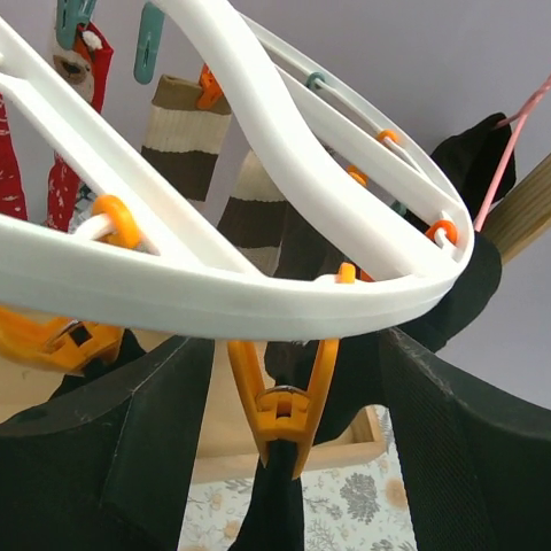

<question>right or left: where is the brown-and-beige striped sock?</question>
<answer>left</answer>
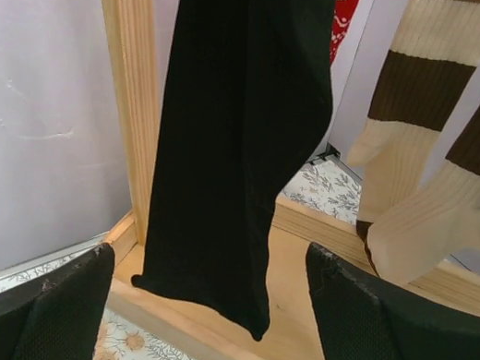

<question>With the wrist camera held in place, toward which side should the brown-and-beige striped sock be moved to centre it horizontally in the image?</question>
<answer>left</answer>
